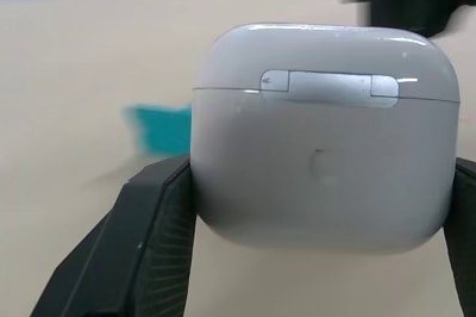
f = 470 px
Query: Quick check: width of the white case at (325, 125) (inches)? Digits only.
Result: 2.0
